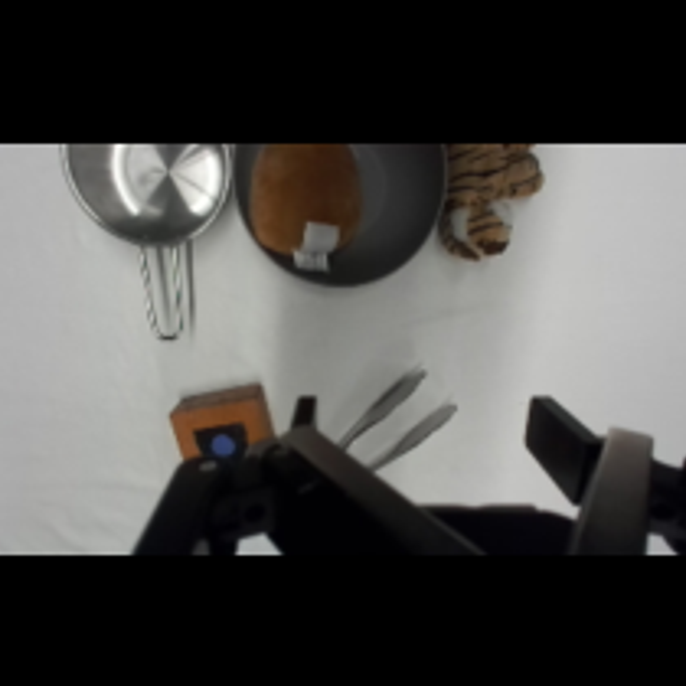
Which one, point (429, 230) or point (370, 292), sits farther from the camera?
point (370, 292)

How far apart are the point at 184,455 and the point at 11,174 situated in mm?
309

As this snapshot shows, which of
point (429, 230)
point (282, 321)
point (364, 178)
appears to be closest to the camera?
point (429, 230)

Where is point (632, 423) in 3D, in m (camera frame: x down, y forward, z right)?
(0.096, 0.467, 0.345)

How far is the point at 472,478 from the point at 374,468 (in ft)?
0.399

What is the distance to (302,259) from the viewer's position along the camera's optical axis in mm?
327

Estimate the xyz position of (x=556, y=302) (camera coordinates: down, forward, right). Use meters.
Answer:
(-0.044, 0.428, 0.231)

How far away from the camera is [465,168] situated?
1.126 feet

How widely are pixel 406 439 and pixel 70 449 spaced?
375mm

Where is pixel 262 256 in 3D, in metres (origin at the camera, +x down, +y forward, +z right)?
(-0.087, 0.399, -0.080)

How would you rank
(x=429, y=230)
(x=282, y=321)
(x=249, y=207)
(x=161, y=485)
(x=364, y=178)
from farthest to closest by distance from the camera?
(x=161, y=485) → (x=282, y=321) → (x=364, y=178) → (x=429, y=230) → (x=249, y=207)

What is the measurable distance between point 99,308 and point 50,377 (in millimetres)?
94

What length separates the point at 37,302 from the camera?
39.6cm

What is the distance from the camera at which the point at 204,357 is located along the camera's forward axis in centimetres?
41.9

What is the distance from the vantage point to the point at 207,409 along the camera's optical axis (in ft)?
1.297

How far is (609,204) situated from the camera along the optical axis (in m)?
0.407

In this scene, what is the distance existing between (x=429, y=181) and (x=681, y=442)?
44.6 centimetres

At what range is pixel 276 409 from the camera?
0.437 metres

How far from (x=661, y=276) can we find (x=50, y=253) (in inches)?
24.78

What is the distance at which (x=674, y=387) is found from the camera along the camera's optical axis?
1.512 ft

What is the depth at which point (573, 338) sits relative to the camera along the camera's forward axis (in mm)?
439

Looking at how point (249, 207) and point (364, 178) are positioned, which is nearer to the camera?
point (249, 207)

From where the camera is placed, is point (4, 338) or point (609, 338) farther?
point (609, 338)
